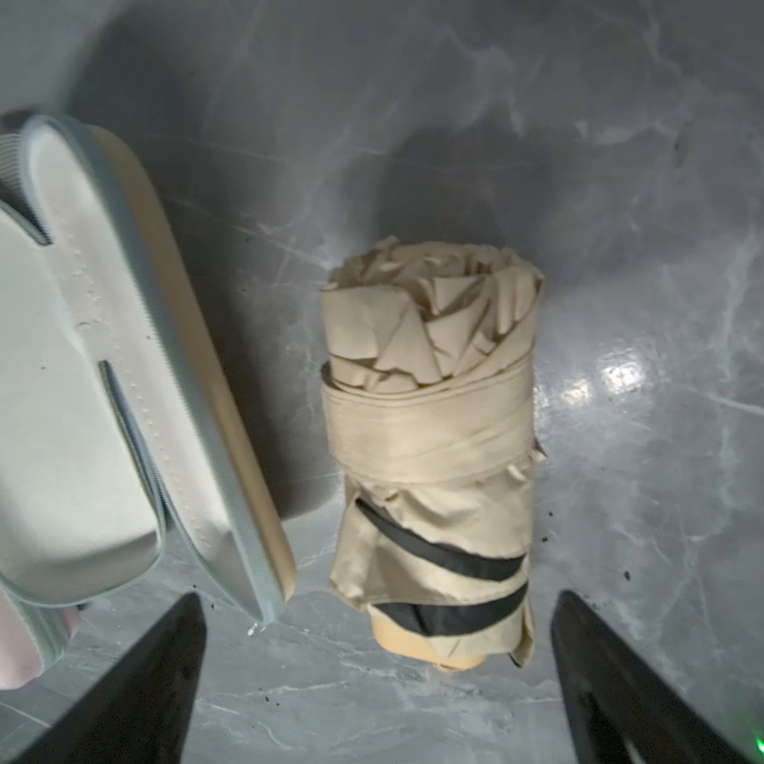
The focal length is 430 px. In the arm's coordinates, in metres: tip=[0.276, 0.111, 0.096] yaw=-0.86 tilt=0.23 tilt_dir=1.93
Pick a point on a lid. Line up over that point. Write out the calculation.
Lid: pixel (4, 338)
Going straight down, the gripper lands at: (399, 490)
Offset right in the picture ≈ -0.182 m
Offset up in the picture ≈ 0.025 m
Picture right, in the arm's axes = (cos(yaw), sin(yaw)) = (cos(-0.86), sin(-0.86)) = (0.652, -0.758)
Picture up, in the arm's axes = (-sin(yaw), cos(yaw)) = (0.758, 0.652)
Move = offset right × picture right + offset up × picture up = -0.182 × (0.652, -0.758) + 0.025 × (0.758, 0.652) = (-0.100, 0.154) m
Target = tip + move = (0.276, 0.111) + (-0.100, 0.154) = (0.176, 0.265) m
Distance to move = √((-0.100)² + 0.154²) = 0.184 m
Lined up before the move (within 0.02 m)? 0.184 ≥ 0.02, so no
